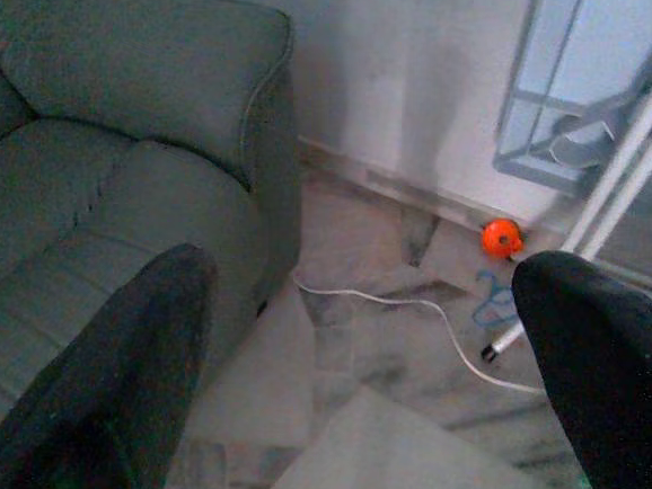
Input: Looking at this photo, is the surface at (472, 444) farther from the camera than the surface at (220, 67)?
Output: Yes
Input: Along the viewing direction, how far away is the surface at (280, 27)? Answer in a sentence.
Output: The distance between the lens and the surface at (280, 27) is 67.2 centimeters.
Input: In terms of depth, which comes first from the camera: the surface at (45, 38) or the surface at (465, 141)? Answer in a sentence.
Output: Of the surface at (45, 38) and the surface at (465, 141), the camera is closer to the surface at (45, 38).
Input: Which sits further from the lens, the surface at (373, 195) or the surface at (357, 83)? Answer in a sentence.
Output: In terms of distance to the camera, between the surface at (357, 83) and the surface at (373, 195) the larger belongs to the surface at (373, 195).
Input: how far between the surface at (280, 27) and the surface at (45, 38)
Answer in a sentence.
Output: Going straight from the surface at (280, 27) to the surface at (45, 38) covers 43.2 centimeters.
